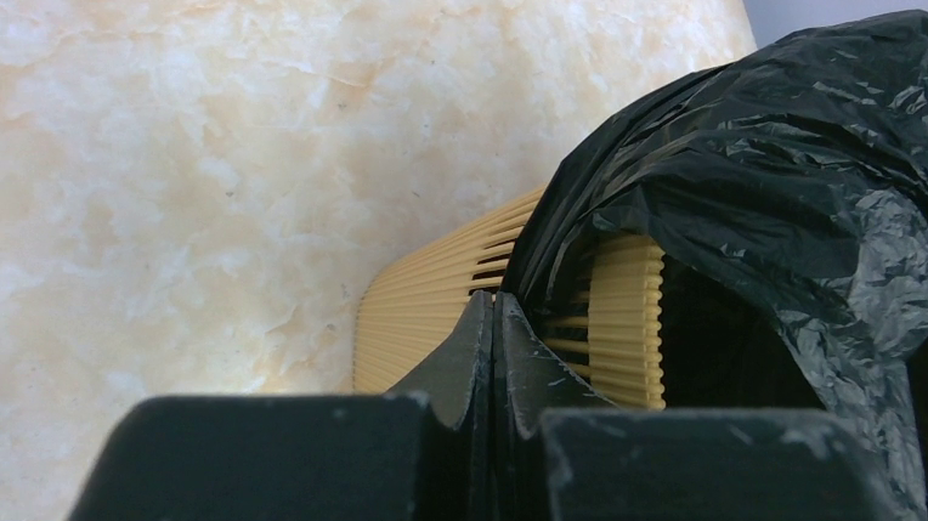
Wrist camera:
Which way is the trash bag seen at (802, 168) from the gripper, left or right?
I'm going with right.
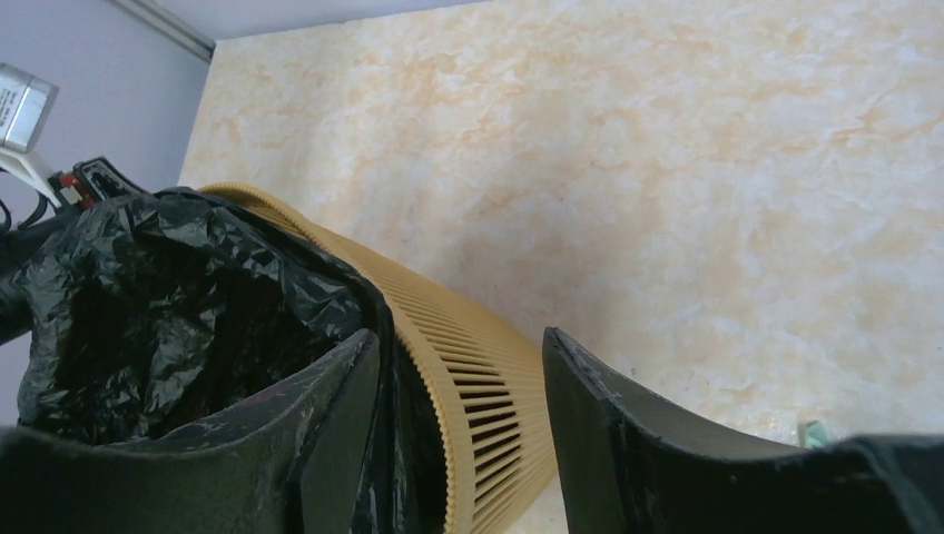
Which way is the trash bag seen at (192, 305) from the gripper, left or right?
I'm going with left.
